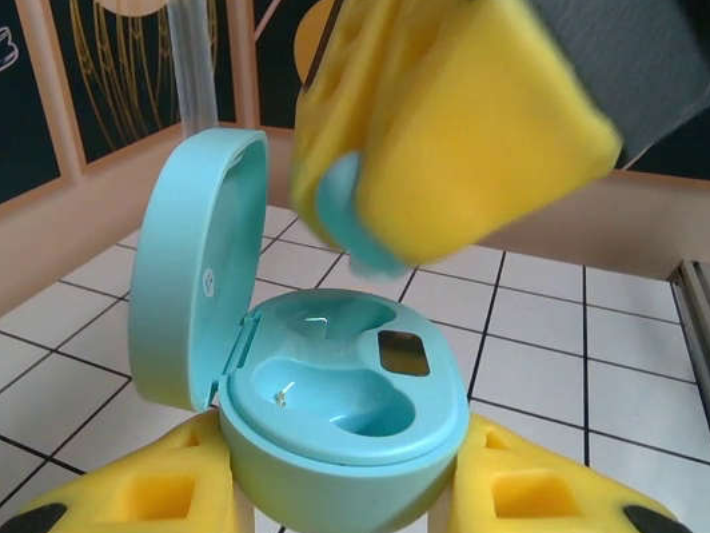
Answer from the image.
Guess how far the spot at pixel (238,136) is from the lens.
Answer: 92 mm.
the depth at the tiles located at (23,374)?
Answer: 489 mm.
how far away is the spot at pixel (104,38) from the camera in this shot
Answer: 645 mm.
what is distance of the teal earbud located at (343,207) to the camera
Answer: 85 mm.
Say the depth of the spot at pixel (90,178).
Answer: 669 mm.
